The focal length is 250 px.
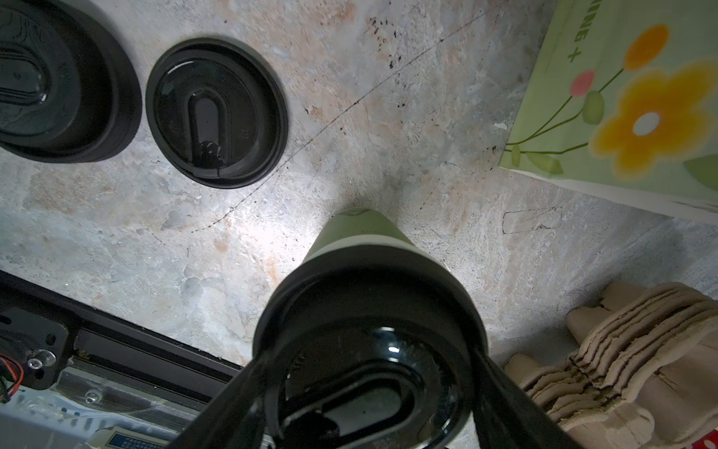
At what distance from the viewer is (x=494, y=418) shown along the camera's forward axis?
0.066 meters

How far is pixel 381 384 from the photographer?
7.6 centimetres

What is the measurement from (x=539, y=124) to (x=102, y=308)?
0.357 meters

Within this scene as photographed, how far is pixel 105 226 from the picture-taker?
0.621ft

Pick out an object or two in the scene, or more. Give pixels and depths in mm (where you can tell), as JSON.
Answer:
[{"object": "counter", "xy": [388, 136], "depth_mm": 191}, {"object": "green cup", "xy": [359, 229]}, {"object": "black sip lid", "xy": [365, 307], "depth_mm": 73}]

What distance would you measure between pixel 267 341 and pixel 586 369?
252mm

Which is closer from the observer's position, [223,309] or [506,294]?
[223,309]

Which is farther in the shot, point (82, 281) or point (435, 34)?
point (82, 281)

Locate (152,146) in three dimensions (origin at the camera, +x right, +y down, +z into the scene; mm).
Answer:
(-153, -49, 178)

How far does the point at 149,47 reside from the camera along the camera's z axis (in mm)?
163

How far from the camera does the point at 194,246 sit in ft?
0.655

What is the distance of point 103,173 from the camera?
180 millimetres

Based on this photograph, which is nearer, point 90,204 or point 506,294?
point 90,204

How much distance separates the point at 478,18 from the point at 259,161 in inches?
6.99

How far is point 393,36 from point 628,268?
0.958 feet

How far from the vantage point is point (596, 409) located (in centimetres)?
18.1

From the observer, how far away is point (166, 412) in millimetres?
233

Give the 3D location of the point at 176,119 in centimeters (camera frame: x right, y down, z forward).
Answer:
(-12.0, -5.9, 15.7)
